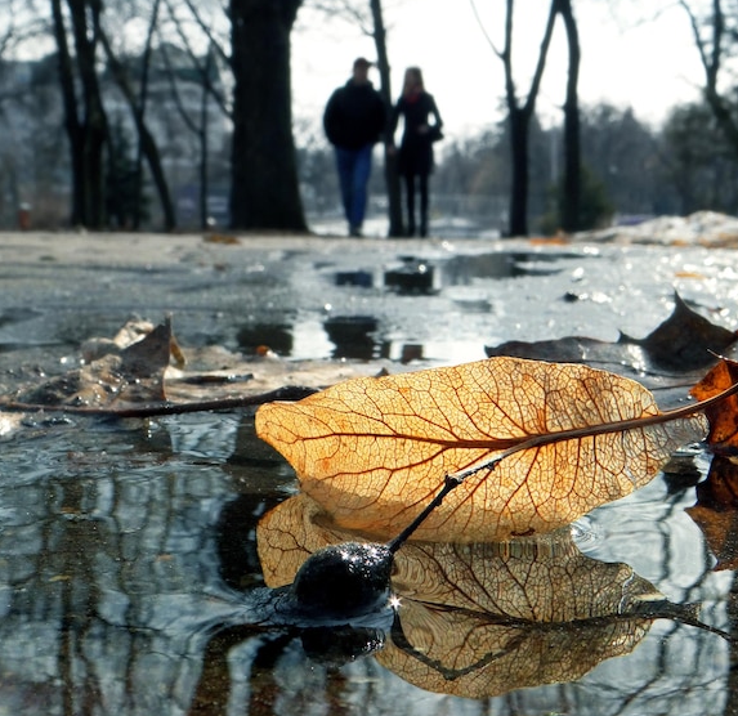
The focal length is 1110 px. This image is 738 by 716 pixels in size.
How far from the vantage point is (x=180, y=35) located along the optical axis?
31.7 m

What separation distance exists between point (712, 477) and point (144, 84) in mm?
32259

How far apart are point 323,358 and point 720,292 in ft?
7.77

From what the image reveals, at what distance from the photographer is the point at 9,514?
1.23 metres

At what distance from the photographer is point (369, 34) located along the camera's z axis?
21194mm

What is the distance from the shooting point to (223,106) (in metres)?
31.1

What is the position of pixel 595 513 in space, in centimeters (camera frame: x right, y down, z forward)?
(26, 18, 128)

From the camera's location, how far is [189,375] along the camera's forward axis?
2233 mm

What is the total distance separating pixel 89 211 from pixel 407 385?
24510 millimetres

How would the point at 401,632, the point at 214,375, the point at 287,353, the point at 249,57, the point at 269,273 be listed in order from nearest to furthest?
1. the point at 401,632
2. the point at 214,375
3. the point at 287,353
4. the point at 269,273
5. the point at 249,57

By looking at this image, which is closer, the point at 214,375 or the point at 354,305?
the point at 214,375

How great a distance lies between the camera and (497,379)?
113 cm

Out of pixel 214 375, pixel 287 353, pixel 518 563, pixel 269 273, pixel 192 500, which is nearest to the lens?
pixel 518 563

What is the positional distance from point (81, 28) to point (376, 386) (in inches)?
966

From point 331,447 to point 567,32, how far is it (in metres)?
19.5

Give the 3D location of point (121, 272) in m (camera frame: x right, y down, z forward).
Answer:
(-1.31, -0.45, 5.89)

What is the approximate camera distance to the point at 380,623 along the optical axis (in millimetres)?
905

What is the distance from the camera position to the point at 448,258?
7861mm

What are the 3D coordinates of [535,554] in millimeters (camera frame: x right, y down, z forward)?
(165, 195, 1109)

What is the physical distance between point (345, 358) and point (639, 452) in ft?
4.90

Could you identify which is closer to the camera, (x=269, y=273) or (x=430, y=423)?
(x=430, y=423)

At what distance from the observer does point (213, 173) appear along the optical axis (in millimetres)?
67693

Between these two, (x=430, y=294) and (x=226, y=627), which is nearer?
(x=226, y=627)
